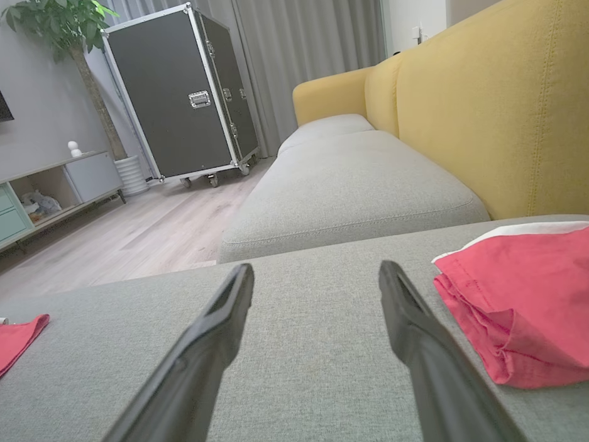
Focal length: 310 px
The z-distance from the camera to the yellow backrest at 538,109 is 1.5 feet.
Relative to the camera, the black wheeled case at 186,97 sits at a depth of 8.2 feet.
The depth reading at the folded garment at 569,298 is 0.6 feet.
